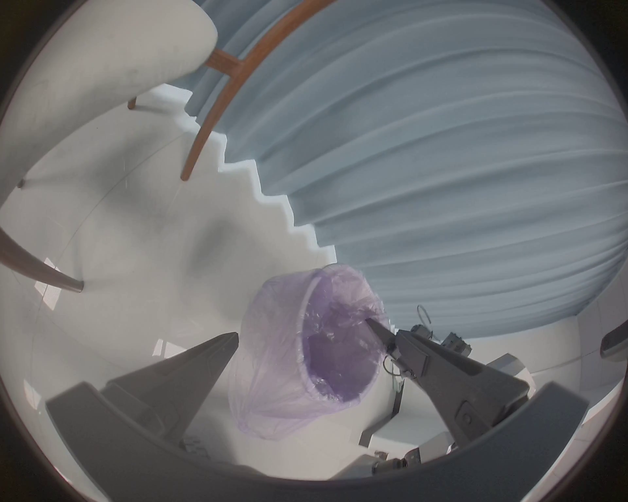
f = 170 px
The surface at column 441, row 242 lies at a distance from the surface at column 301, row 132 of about 68.9 cm.
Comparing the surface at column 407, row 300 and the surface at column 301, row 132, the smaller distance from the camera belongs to the surface at column 301, row 132.
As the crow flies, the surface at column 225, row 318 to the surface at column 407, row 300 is 113.3 cm.
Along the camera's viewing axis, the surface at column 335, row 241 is 77.1 cm out.
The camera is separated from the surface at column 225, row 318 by 46.1 cm.
